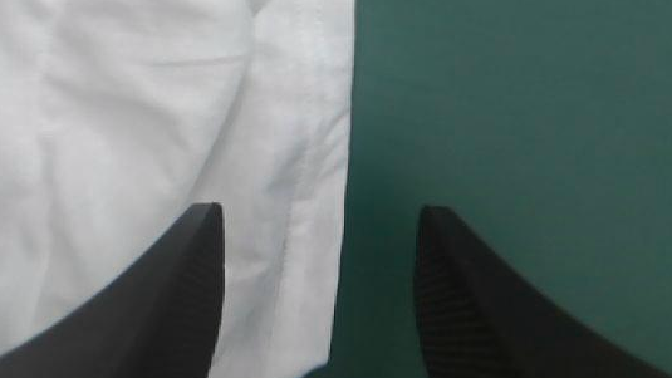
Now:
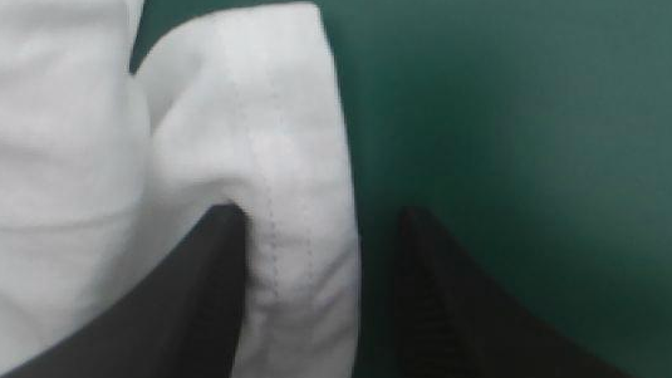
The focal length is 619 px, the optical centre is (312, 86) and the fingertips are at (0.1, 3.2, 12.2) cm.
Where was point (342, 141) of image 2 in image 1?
[352, 44]
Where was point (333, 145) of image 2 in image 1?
[347, 46]
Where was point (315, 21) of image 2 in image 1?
out of view
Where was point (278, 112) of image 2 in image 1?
[319, 22]
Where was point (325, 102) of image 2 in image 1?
[347, 20]
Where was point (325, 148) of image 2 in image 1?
[342, 47]
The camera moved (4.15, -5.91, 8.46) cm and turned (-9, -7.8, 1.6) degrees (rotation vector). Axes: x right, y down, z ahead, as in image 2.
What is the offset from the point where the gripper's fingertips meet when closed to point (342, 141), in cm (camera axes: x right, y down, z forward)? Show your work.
In image 1: (352, 44)
Lens distortion: small
Corrected for the turn = (352, 44) rotated by (9, 7.8, -1.6) degrees = (437, -60)
Disparity in y = -60 - 141 = -201 px
Pixels from centre = -60 - 86 = -146 px
Depth = (focal length * move down - pixels from centre * move ahead) / disparity = (619 * (-5.91) - (-146) * 8.46) / (-201) = (-3658.29 - (-1235.16)) / (-201) = -2423.13 / (-201) = 12.1 cm
Right of the camera = (x - centre x) * depth / focal length = (342 - 312) * 12.1 / 619 = 0.6 cm
Down from the camera = (y - centre y) * depth / focal length = (141 - 86) * 12.1 / 619 = 1.1 cm
From the fingertips = (right, down, depth) - fingertips = (0.6, 1.1, 12.1) - (0.1, 3.2, 12.2) = (0.5, -2.1, -0.1) cm
Would closing now pinch that exact spot? no
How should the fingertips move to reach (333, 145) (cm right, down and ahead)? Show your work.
In image 1: (347, 46)
Lens distortion: small
Corrected for the turn = (347, 46) rotated by (9, 7.8, -1.6) degrees = (432, -57)
Disparity in y = -57 - 145 = -202 px
Pixels from centre = -57 - 86 = -143 px
Depth = (focal length * move down - pixels from centre * move ahead) / disparity = (619 * (-5.91) - (-143) * 8.46) / (-202) = (-3658.29 - (-1209.78)) / (-202) = -2448.51 / (-202) = 12.1 cm
Right of the camera = (x - centre x) * depth / focal length = (333 - 312) * 12.1 / 619 = 0.4 cm
Down from the camera = (y - centre y) * depth / focal length = (145 - 86) * 12.1 / 619 = 1.2 cm
From the fingertips = (right, down, depth) - fingertips = (0.4, 1.2, 12.1) - (0.1, 3.2, 12.2) = (0.3, -2.0, -0.1) cm
Would closing now pinch that exact spot? no
